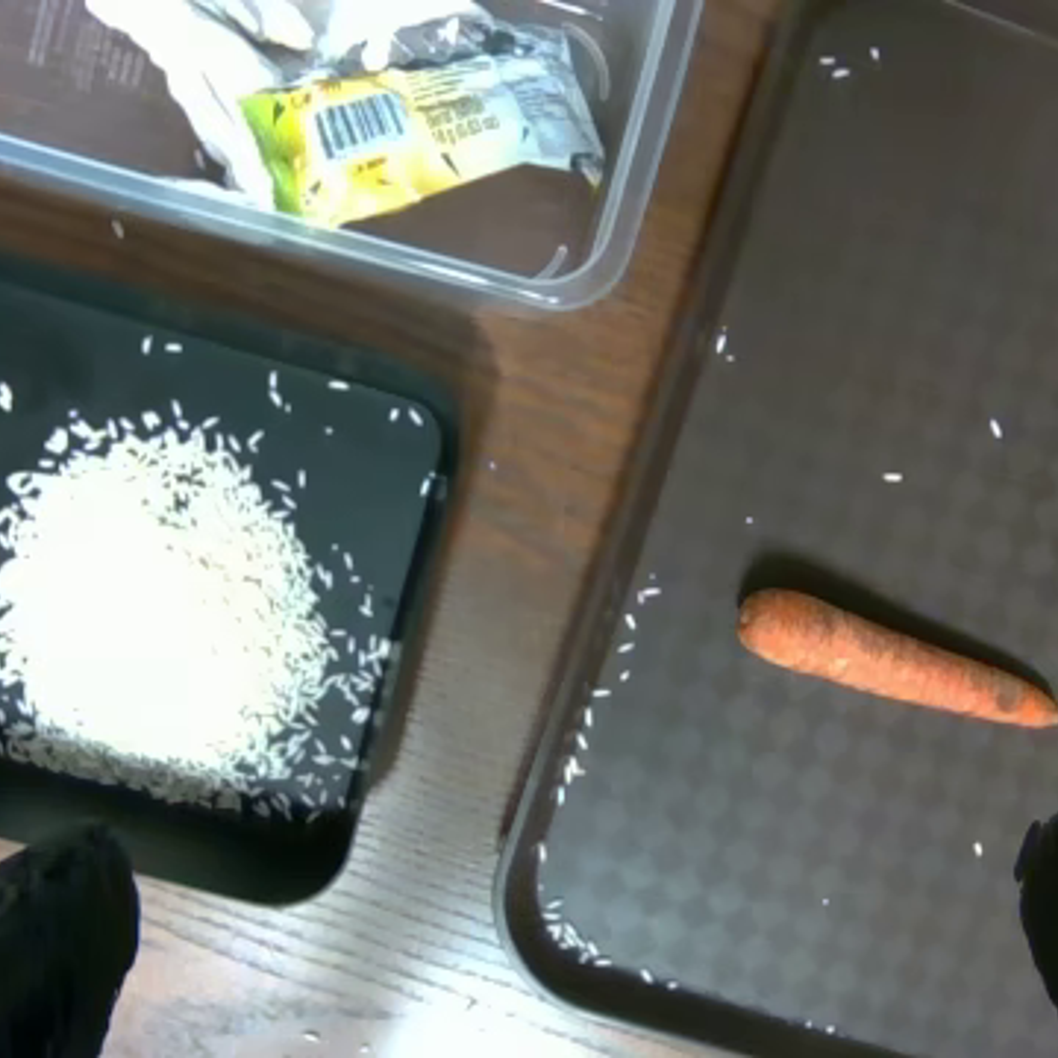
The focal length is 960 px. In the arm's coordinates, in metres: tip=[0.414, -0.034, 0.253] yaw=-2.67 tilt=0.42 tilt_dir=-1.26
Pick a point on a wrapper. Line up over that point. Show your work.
Wrapper: at (421, 133)
Going straight down, the gripper lands at: (519, 593)
Offset right in the picture ≈ -0.032 m
Offset up in the picture ≈ 0.146 m
Picture right, in the arm's axes = (cos(yaw), sin(yaw)) = (cos(-2.67), sin(-2.67)) = (-0.891, -0.454)
Picture up, in the arm's axes = (-sin(yaw), cos(yaw)) = (0.454, -0.891)
Move = offset right × picture right + offset up × picture up = -0.032 × (-0.891, -0.454) + 0.146 × (0.454, -0.891) = (0.095, -0.116) m
Target = tip + move = (0.414, -0.034) + (0.095, -0.116) = (0.509, -0.150) m
Distance to move = √(0.095² + (-0.116)²) = 0.150 m
Lined up before moving (within 0.02 m)? 0.150 ≥ 0.02, so no
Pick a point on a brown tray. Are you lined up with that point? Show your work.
Brown tray: at (1035, 354)
Going straight down, the gripper lands at: (519, 593)
Offset right in the picture ≈ 0.192 m
Offset up in the picture ≈ 0.091 m
Picture right, in the arm's axes = (cos(yaw), sin(yaw)) = (cos(-2.67), sin(-2.67)) = (-0.891, -0.454)
Picture up, in the arm's axes = (-sin(yaw), cos(yaw)) = (0.454, -0.891)
Move = offset right × picture right + offset up × picture up = 0.192 × (-0.891, -0.454) + 0.091 × (0.454, -0.891) = (-0.130, -0.168) m
Target = tip + move = (0.414, -0.034) + (-0.130, -0.168) = (0.284, -0.202) m
Distance to move = √((-0.130)² + (-0.168)²) = 0.212 m
Lined up (within 0.02 m)? 0.212 ≥ 0.02, so no
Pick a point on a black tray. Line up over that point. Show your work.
Black tray: at (395, 442)
Going straight down, the gripper lands at: (519, 593)
Offset right in the picture ≈ -0.045 m
Offset up in the picture ≈ 0.054 m
Picture right, in the arm's axes = (cos(yaw), sin(yaw)) = (cos(-2.67), sin(-2.67)) = (-0.891, -0.454)
Picture up, in the arm's axes = (-sin(yaw), cos(yaw)) = (0.454, -0.891)
Move = offset right × picture right + offset up × picture up = -0.045 × (-0.891, -0.454) + 0.054 × (0.454, -0.891) = (0.065, -0.028) m
Target = tip + move = (0.414, -0.034) + (0.065, -0.028) = (0.479, -0.062) m
Distance to move = √(0.065² + (-0.028)²) = 0.071 m
Lined up before moving (within 0.02 m)? 0.071 ≥ 0.02, so no
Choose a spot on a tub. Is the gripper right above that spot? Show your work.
Tub: at (624, 177)
Going straight down, the gripper lands at: (519, 593)
Offset right in the picture ≈ 0.037 m
Offset up in the picture ≈ 0.151 m
Picture right, in the arm's axes = (cos(yaw), sin(yaw)) = (cos(-2.67), sin(-2.67)) = (-0.891, -0.454)
Picture up, in the arm's axes = (-sin(yaw), cos(yaw)) = (0.454, -0.891)
Move = offset right × picture right + offset up × picture up = 0.037 × (-0.891, -0.454) + 0.151 × (0.454, -0.891) = (0.036, -0.151) m
Target = tip + move = (0.414, -0.034) + (0.036, -0.151) = (0.450, -0.185) m
Distance to move = √(0.036² + (-0.151)²) = 0.155 m
Lined up (within 0.02 m)? 0.155 ≥ 0.02, so no
